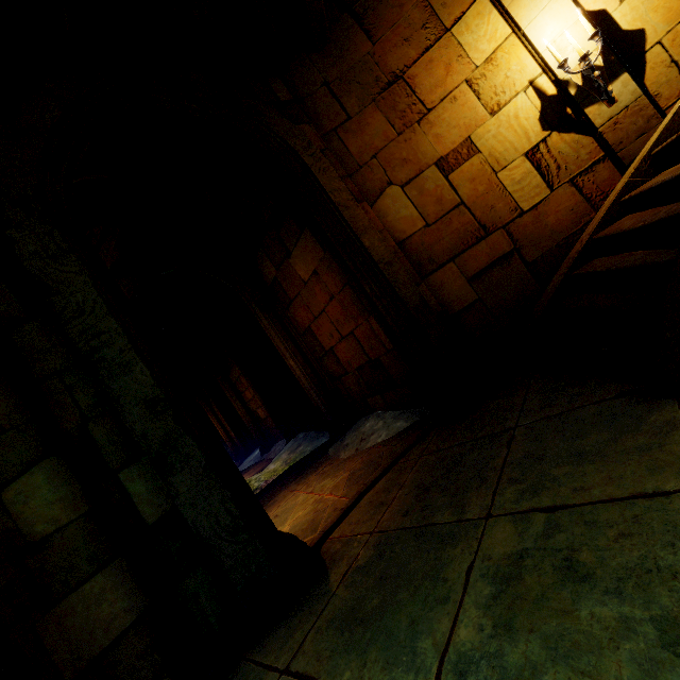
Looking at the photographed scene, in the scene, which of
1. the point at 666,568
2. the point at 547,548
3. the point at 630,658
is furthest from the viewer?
the point at 547,548

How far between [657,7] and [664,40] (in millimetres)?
336

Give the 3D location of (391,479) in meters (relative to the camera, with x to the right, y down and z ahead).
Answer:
(0.56, 1.53, 3.72)

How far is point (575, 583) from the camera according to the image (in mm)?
1489

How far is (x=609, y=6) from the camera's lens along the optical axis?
379 cm

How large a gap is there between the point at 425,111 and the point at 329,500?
18.0 ft

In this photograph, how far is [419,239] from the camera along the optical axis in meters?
4.80

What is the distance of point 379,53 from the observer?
4.82 meters

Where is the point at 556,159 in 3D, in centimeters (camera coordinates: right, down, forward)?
(278, -232, 438)

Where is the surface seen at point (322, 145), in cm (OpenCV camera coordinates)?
(-25, -279, 486)

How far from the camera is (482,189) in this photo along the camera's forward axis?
468 centimetres

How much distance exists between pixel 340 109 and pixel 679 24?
3.80 meters

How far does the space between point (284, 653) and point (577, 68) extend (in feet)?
20.8

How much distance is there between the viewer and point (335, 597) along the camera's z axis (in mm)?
2447

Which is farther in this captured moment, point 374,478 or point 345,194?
point 345,194

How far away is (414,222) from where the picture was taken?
4.81 metres

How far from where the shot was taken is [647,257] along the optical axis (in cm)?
283

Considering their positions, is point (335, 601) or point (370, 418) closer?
point (335, 601)

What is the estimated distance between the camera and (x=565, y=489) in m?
2.02

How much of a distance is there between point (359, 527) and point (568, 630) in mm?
2064

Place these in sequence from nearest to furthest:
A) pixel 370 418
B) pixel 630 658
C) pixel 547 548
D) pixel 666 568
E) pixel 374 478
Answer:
pixel 630 658, pixel 666 568, pixel 547 548, pixel 374 478, pixel 370 418

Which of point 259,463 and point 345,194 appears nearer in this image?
point 345,194

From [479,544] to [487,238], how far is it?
3.93 meters
